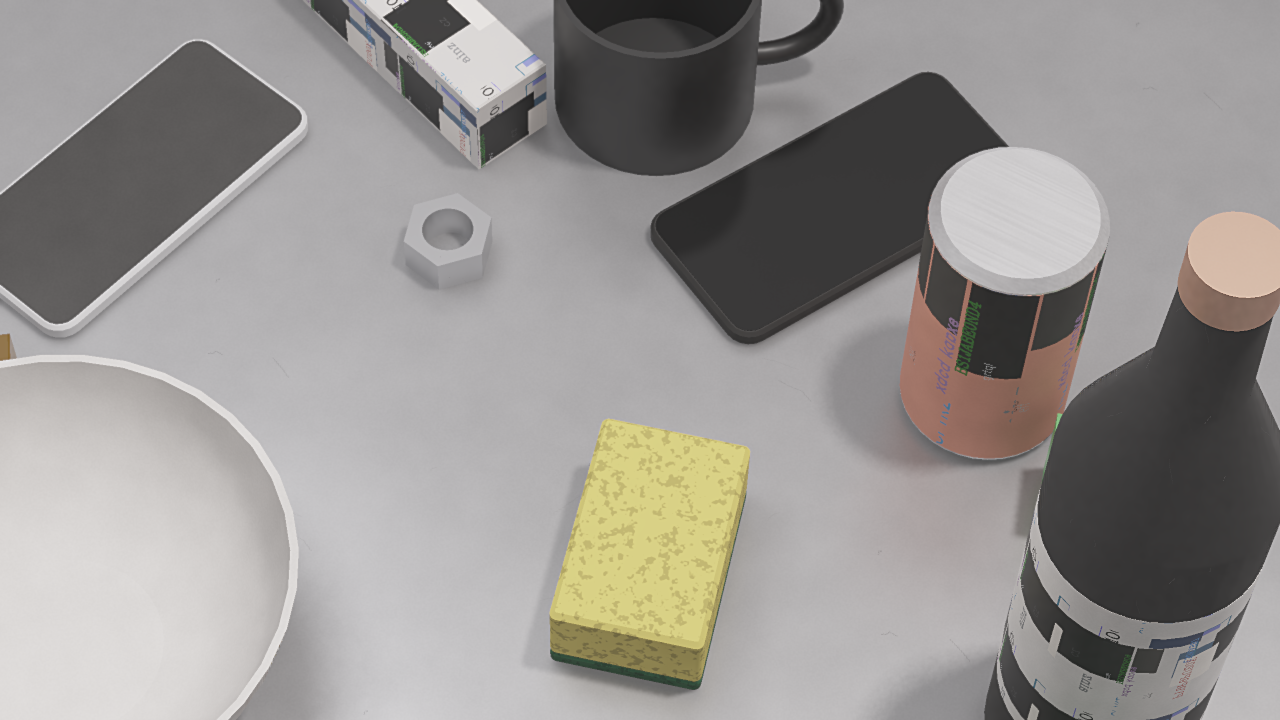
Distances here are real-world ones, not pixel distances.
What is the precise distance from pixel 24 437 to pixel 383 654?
159mm

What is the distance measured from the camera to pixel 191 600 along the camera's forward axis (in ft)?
3.607

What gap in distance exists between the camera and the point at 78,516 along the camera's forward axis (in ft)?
3.660

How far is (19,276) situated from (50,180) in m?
0.049

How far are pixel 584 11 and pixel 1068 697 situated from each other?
0.392 metres

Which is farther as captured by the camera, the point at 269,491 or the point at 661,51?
the point at 661,51

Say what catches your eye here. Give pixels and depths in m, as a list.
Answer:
- bottle [1154, 507]: 0.899 m
- sponge [649, 554]: 1.081 m

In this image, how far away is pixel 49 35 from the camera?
1.255 metres

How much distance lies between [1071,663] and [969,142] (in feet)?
1.016

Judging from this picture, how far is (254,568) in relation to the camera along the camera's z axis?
108.2 cm

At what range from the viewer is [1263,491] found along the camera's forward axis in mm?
906

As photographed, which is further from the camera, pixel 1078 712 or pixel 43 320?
pixel 43 320

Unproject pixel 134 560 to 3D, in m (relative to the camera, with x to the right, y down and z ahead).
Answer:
(-0.191, 0.076, 1.110)

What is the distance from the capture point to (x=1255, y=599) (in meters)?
1.115

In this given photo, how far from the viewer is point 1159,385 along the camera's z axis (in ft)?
2.882

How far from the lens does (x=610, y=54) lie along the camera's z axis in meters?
1.160

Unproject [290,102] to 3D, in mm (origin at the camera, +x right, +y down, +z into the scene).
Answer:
(-146, -108, 1228)

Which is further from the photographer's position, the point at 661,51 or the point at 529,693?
the point at 661,51
